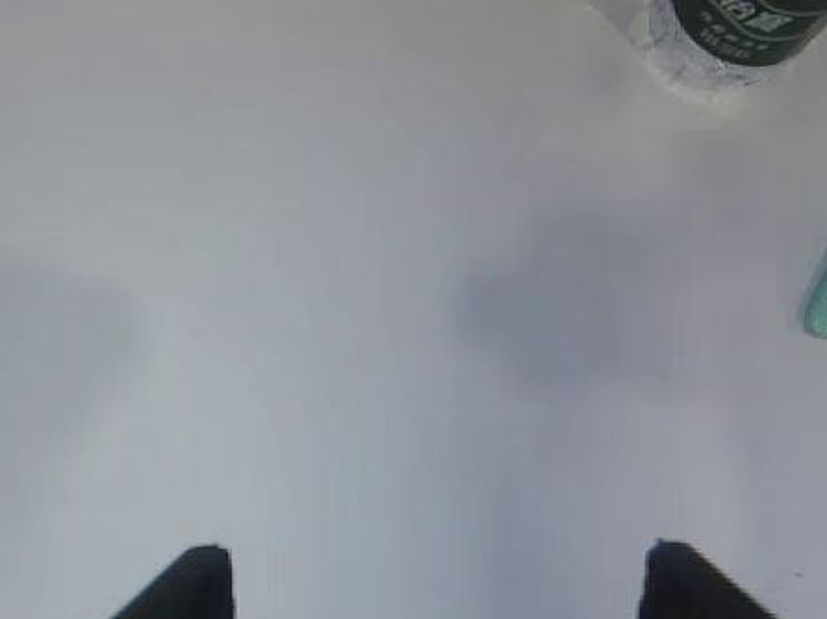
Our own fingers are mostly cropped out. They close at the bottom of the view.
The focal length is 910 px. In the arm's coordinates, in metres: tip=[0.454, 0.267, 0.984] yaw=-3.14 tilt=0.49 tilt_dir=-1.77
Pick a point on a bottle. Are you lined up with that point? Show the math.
Bottle: pixel (722, 19)
Going straight down, the gripper lands at: (364, 522)
Gap right in the image ~ 0.117 m
Gap up in the image ~ 0.174 m
Image right, in the arm's axes = (cos(yaw), sin(yaw)) = (cos(-3.14), sin(-3.14)) = (-1.000, -0.002)
Image up, in the arm's axes = (-sin(yaw), cos(yaw)) = (0.002, -1.000)
Move = gap right * image right + gap up * image up = 0.117 * (-1.000, -0.002) + 0.174 * (0.002, -1.000) = (-0.117, -0.174) m
New position = tip + move = (0.454, 0.267) + (-0.117, -0.174) = (0.337, 0.093) m
Distance to move = sqrt((-0.117)**2 + (-0.174)**2) = 0.210 m
Lined up (within 0.02 m)? 0.210 >= 0.02, so no
